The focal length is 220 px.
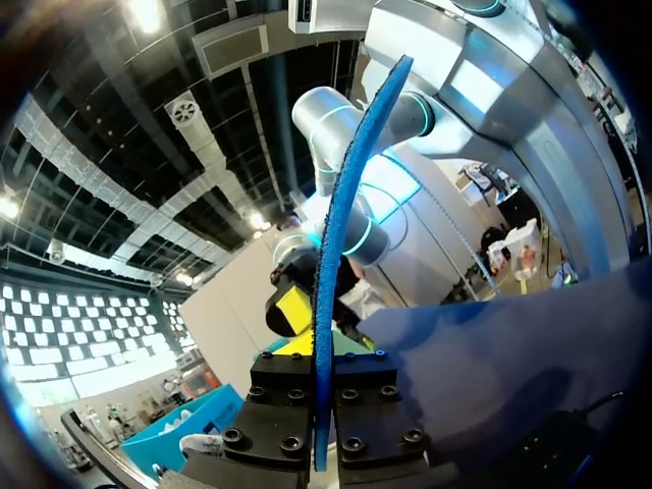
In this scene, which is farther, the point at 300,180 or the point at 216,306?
the point at 300,180

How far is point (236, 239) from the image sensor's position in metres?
6.32

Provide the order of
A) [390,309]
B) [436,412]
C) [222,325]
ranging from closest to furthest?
[436,412]
[390,309]
[222,325]

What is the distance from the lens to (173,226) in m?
4.23

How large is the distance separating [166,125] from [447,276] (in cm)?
513.4

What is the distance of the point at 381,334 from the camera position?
62.2 centimetres

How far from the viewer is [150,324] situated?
181.66 inches

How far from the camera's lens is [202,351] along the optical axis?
7.046ft

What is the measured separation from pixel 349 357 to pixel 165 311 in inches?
298.34

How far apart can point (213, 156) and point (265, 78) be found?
1.89m

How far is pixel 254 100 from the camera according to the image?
345.8 cm

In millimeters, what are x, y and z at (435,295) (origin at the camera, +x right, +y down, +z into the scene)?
(1240, 518, 2143)

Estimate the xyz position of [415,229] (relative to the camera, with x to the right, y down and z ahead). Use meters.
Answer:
(1.011, -0.221, 2.250)

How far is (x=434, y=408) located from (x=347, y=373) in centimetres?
23.9

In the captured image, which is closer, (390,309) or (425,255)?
(390,309)

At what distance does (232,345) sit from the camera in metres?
2.13

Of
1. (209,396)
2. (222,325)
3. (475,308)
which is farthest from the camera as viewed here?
(222,325)

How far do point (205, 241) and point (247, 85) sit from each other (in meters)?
4.19

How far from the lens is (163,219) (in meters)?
3.83

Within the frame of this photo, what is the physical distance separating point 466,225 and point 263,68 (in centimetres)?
429.5

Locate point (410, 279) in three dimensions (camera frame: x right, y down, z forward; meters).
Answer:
(0.920, 0.323, 2.176)

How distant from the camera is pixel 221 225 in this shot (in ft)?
18.84

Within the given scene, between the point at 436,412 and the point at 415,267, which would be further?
the point at 415,267
